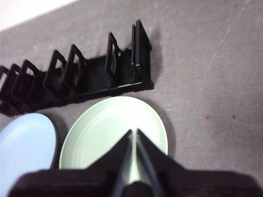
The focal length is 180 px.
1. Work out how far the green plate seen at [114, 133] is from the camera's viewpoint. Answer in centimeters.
36 cm
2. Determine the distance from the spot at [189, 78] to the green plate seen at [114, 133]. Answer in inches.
7 in
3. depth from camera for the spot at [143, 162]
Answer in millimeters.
95 mm
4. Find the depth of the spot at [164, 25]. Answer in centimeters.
45 cm
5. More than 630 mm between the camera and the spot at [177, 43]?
no
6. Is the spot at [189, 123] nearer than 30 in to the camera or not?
yes
